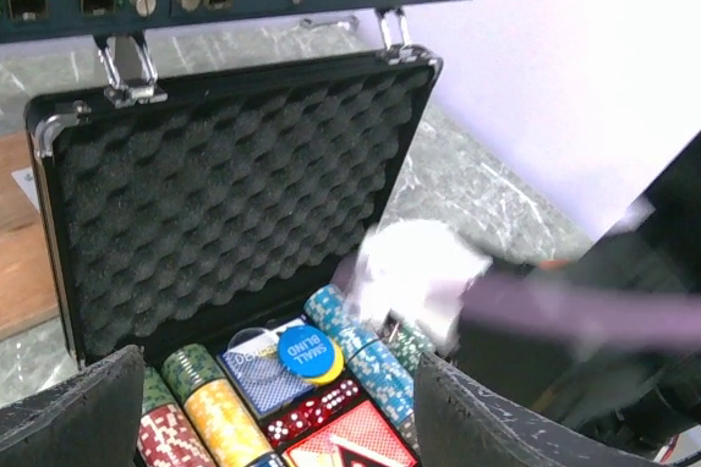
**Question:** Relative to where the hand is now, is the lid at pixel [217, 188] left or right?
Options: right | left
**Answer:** left

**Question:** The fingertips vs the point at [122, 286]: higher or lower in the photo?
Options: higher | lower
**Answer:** lower

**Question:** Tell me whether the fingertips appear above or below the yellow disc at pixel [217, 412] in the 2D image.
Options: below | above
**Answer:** above

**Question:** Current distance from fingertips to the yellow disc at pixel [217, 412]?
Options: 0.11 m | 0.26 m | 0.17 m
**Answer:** 0.26 m

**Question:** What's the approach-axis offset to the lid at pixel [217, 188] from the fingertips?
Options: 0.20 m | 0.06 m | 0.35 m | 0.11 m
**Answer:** 0.20 m

